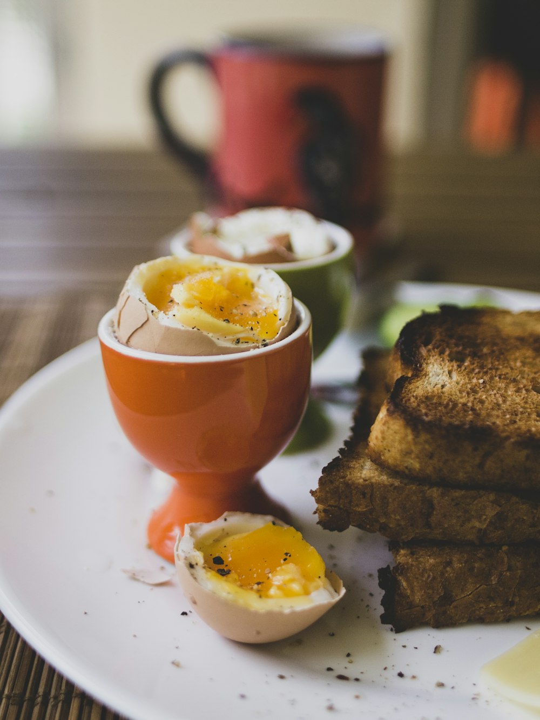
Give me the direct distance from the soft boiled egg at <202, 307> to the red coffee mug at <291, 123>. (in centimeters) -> approx. 22.0 cm
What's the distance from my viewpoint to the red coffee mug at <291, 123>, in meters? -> approx. 0.481 m
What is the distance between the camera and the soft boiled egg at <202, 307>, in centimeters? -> approx. 28.2 cm
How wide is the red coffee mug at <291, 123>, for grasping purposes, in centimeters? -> approx. 8.4 cm
